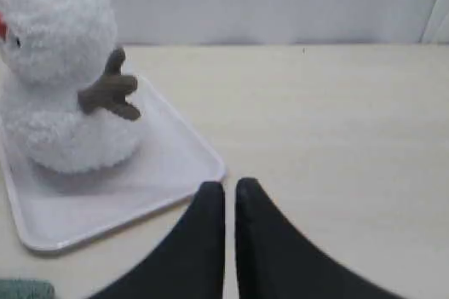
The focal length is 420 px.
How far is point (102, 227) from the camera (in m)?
0.365
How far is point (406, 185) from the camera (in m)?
0.419
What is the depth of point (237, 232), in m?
0.109
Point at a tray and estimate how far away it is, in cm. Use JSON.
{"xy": [59, 210], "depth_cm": 38.4}
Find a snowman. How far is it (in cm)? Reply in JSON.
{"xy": [65, 108], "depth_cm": 36.7}
